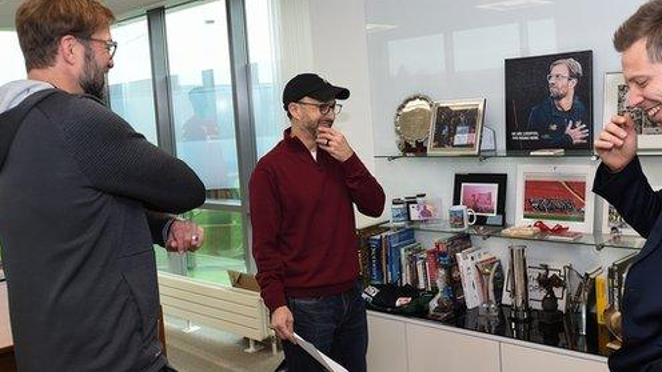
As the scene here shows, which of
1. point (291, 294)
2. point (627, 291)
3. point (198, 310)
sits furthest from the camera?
point (198, 310)

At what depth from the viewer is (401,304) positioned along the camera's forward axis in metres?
3.14

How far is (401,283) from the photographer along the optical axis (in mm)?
3332

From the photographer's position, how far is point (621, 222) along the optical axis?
2649 mm

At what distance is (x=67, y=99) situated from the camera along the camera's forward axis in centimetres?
142

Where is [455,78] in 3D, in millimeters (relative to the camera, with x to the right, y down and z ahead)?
(645, -559, 3175)

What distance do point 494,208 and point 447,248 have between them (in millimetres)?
309

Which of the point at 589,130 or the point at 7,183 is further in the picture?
the point at 589,130

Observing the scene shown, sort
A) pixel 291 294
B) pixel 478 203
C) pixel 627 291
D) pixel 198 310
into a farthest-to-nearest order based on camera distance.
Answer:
pixel 198 310
pixel 478 203
pixel 291 294
pixel 627 291

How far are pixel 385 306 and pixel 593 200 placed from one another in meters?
1.15

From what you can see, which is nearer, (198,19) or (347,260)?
(347,260)

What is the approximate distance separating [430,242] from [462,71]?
0.95 meters

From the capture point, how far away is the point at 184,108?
558 cm

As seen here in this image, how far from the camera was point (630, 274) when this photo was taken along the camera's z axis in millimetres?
1340

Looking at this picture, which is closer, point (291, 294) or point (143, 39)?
point (291, 294)

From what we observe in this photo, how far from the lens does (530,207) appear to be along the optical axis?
2941 millimetres

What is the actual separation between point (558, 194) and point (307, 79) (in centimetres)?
127

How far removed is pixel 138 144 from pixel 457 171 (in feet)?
6.97

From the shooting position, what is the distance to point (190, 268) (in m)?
5.87

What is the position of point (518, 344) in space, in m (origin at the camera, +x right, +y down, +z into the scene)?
(0.81, 0.69, 2.64)

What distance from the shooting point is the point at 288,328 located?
2.47 meters

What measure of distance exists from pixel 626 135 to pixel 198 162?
14.5 feet

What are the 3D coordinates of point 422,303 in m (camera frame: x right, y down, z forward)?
(0.46, 0.59, 3.11)
